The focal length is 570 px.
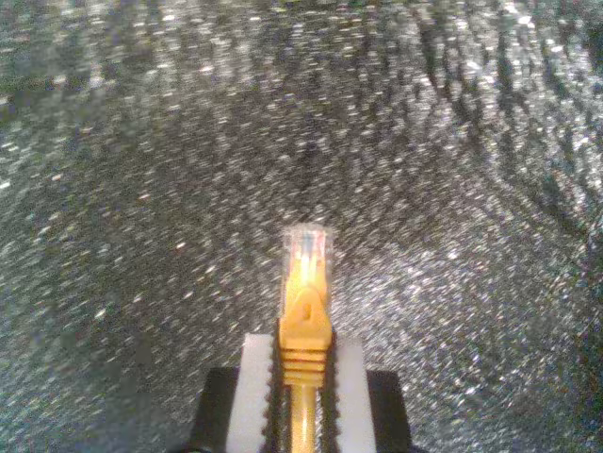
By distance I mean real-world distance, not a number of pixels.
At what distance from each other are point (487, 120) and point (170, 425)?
21.2 centimetres

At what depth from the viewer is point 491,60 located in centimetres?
24.6

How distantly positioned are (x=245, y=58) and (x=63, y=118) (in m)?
0.087

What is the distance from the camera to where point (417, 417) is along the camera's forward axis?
28.3 cm

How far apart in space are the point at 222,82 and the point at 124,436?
0.183m

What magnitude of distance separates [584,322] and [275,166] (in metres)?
0.161

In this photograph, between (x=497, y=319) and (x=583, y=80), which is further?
(x=497, y=319)

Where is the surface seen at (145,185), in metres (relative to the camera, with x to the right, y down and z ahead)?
(-0.075, -0.018, 0.266)

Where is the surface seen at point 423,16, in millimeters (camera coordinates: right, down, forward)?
(48, -87, 243)

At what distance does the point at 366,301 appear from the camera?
0.895 ft

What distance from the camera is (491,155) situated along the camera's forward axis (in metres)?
0.255

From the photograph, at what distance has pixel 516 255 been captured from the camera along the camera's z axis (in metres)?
0.265

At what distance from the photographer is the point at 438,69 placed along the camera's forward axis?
247 mm

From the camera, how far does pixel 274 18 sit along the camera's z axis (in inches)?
9.71

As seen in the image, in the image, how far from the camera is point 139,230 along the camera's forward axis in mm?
271

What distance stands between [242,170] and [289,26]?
0.065m

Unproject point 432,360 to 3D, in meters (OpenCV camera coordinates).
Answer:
(0.060, 0.065, 0.277)

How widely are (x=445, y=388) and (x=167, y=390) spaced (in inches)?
5.38

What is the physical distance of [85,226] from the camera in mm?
272

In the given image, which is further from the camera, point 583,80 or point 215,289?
point 215,289
